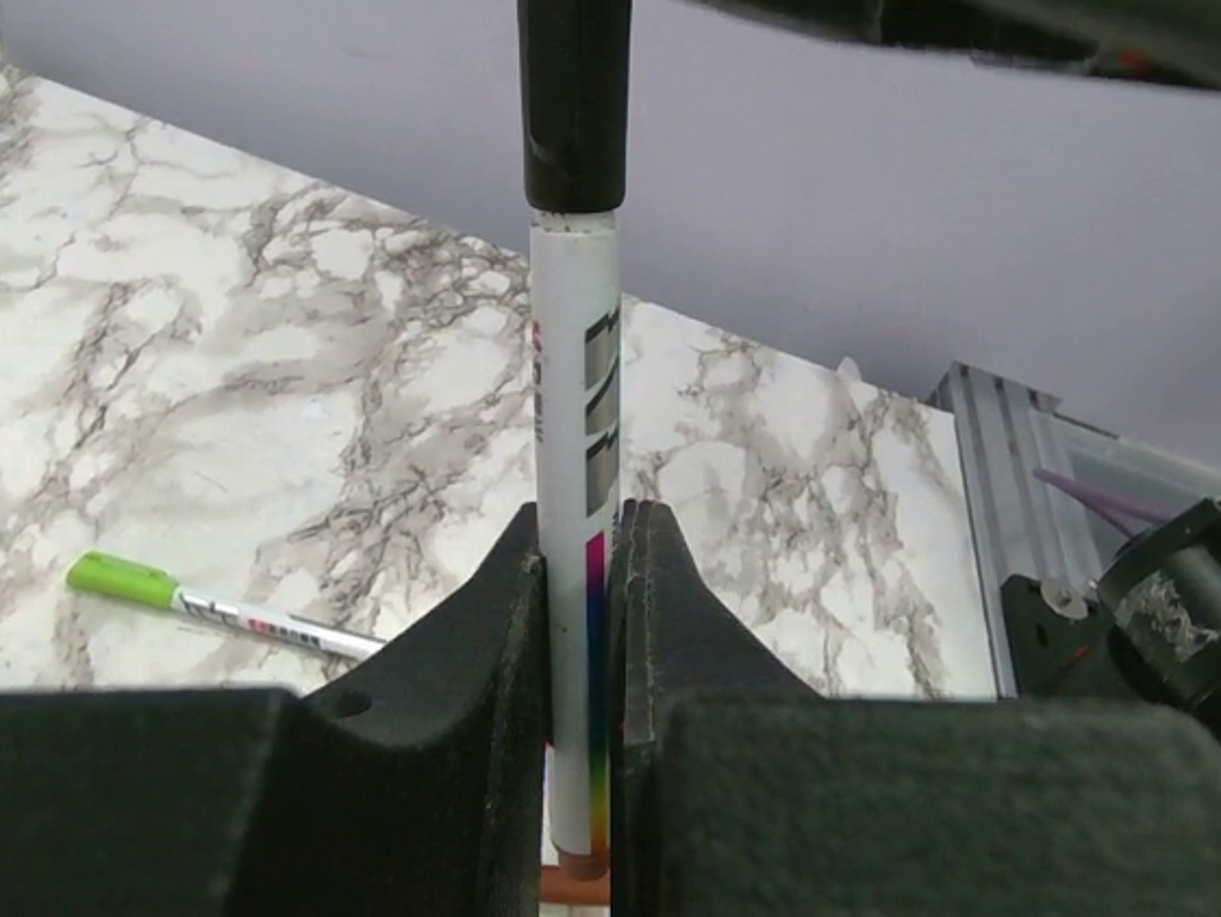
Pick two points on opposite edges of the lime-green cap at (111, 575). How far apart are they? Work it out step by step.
Physical size ~ 4.1 cm
Endpoints: (71, 566), (175, 591)
Size in the image = sqrt((175 - 71)**2 + (591 - 566)**2) = 107 px
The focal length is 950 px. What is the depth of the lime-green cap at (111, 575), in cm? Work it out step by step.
Depth = focal length * physical size / size in the image = 950 * 4.1 / 107 = 36.4 cm
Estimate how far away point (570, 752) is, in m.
0.126
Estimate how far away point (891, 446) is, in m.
0.634
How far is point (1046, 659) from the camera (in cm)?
51.4
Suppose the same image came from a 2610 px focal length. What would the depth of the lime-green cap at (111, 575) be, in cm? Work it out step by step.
Depth = focal length * physical size / size in the image = 2610 * 4.1 / 107 = 100.0 cm
